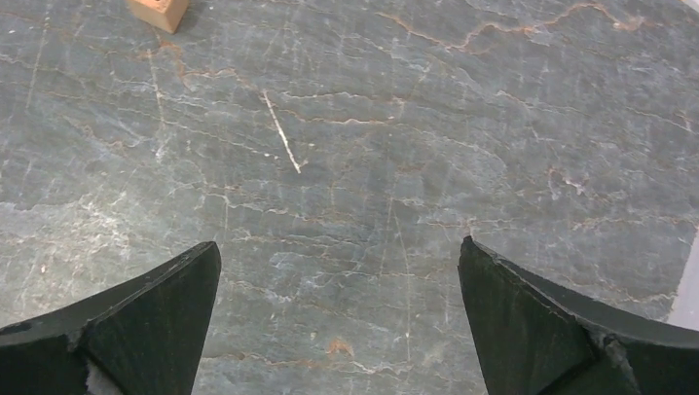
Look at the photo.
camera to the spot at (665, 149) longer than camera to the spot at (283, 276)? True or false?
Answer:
true
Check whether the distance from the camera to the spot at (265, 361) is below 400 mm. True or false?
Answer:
true
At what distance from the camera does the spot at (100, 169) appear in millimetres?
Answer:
293 mm
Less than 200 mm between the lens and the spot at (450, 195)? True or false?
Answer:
false
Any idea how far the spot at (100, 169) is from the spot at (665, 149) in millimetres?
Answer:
479 mm
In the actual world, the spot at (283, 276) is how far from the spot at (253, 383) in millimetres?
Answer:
78 mm
